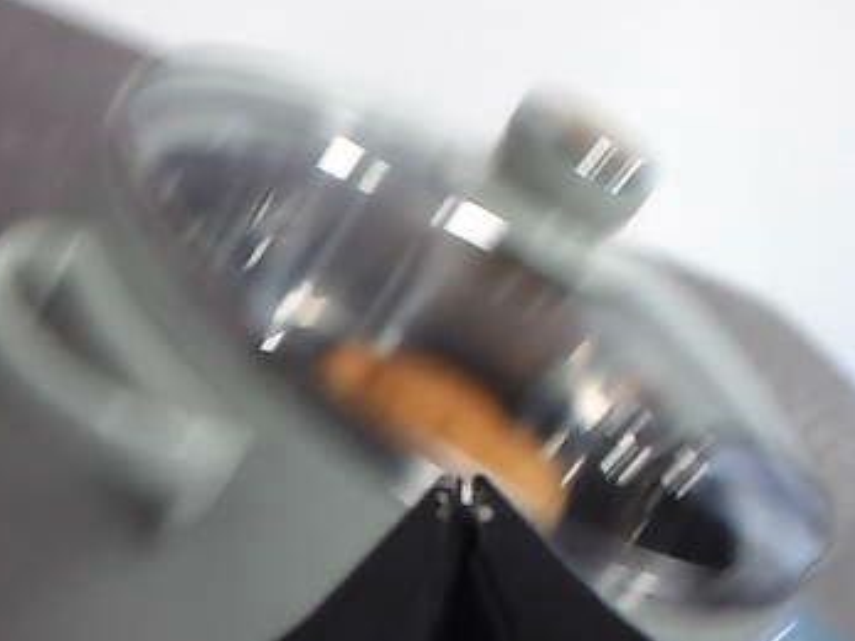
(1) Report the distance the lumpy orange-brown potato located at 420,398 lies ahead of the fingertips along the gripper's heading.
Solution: 19.5 centimeters
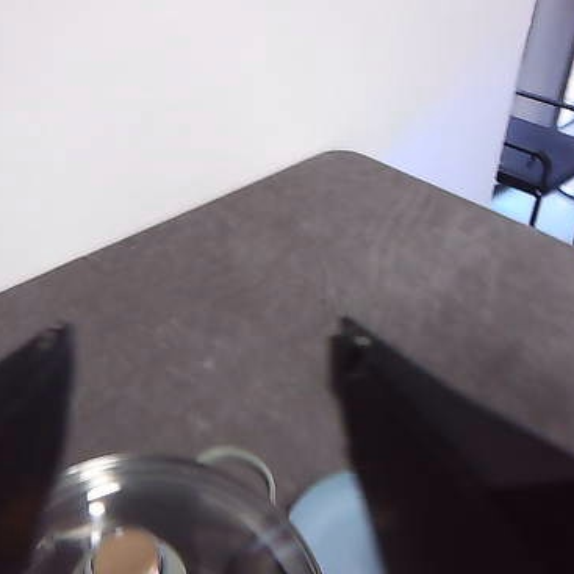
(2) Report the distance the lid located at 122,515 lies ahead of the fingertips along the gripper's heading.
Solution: 28.3 centimeters
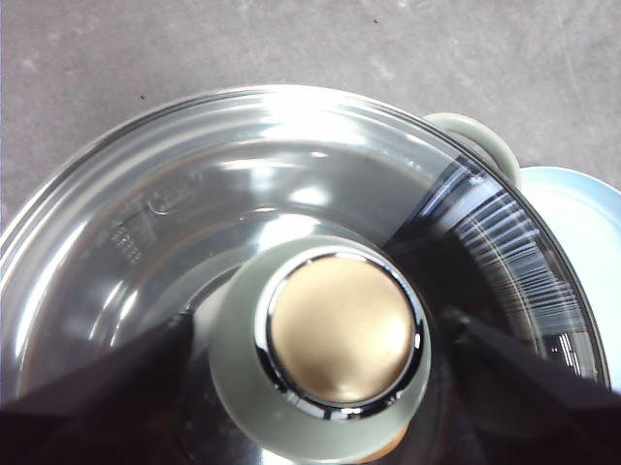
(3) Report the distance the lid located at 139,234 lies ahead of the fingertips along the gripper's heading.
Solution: 6.5 centimeters
